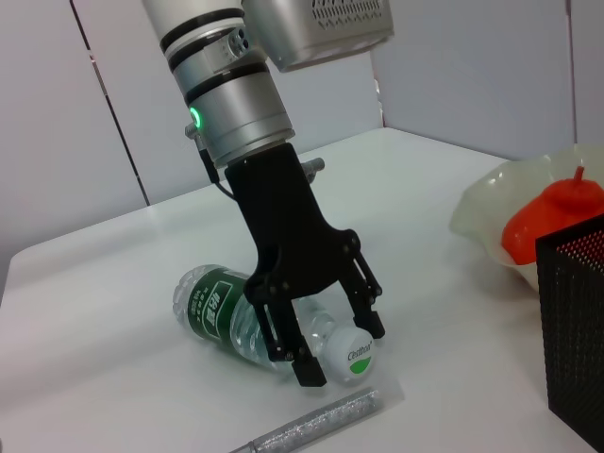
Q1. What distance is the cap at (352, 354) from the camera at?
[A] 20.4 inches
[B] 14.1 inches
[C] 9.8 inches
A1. B

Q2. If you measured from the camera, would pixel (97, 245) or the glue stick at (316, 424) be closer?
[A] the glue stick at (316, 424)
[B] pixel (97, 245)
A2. A

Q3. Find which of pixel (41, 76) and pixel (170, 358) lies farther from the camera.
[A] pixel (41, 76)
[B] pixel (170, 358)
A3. A

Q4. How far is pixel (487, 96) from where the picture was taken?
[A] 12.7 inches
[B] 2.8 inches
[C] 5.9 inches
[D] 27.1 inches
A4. D

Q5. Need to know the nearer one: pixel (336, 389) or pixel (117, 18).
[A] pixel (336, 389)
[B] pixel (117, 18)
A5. A

